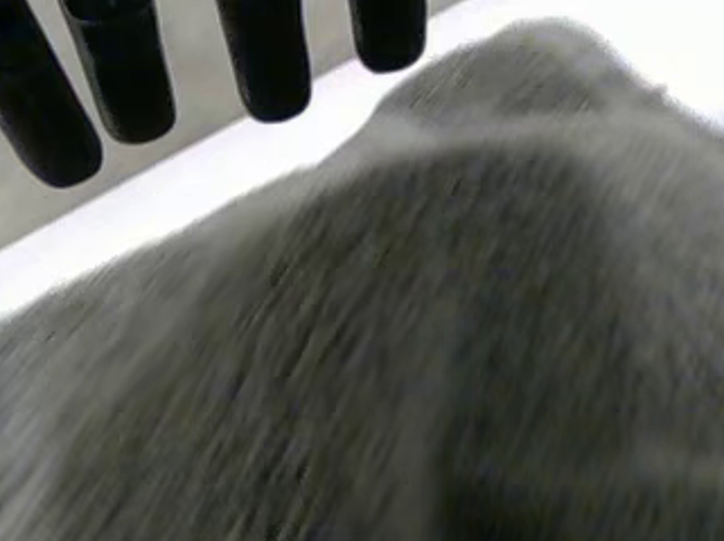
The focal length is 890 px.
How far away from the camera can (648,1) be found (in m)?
0.583

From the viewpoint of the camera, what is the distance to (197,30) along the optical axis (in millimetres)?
702

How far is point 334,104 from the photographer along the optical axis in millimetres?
658

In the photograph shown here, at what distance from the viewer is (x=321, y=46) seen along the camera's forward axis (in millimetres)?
745

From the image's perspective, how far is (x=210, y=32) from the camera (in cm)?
70.7

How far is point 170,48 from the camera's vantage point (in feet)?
2.289

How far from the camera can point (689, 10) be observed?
54.1cm

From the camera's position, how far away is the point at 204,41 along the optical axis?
0.706 m
